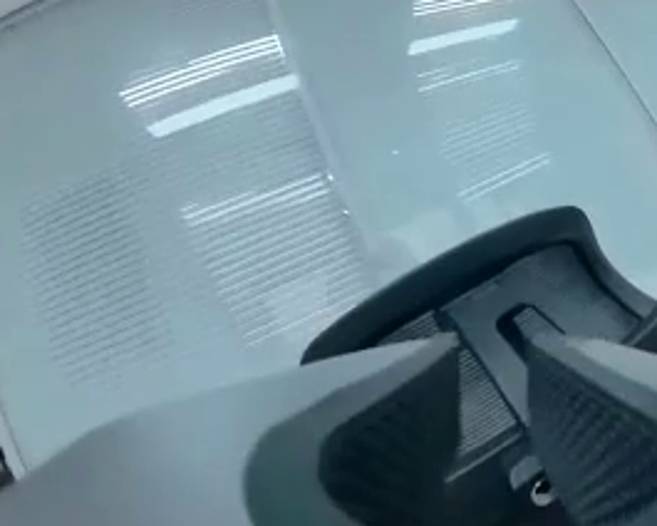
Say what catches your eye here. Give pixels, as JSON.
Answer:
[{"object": "chair", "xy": [546, 254]}]

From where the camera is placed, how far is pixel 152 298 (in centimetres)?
99.4

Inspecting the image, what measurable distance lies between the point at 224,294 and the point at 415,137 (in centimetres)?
62.5

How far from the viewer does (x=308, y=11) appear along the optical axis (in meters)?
1.025

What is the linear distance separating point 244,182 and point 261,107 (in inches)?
8.29

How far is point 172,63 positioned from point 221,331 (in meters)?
0.744

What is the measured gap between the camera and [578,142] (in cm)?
91.2

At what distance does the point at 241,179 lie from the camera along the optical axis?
100.1 centimetres

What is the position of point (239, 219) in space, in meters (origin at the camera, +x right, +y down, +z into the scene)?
(-0.223, -0.102, 0.993)

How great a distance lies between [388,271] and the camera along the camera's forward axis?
0.947 m

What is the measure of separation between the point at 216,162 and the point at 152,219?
218 millimetres

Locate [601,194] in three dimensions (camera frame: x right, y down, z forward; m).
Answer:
(0.787, -0.166, 0.893)

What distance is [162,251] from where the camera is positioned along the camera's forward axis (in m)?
1.002

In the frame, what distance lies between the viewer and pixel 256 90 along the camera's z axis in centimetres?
102.1

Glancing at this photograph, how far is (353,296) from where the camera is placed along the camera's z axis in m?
0.956
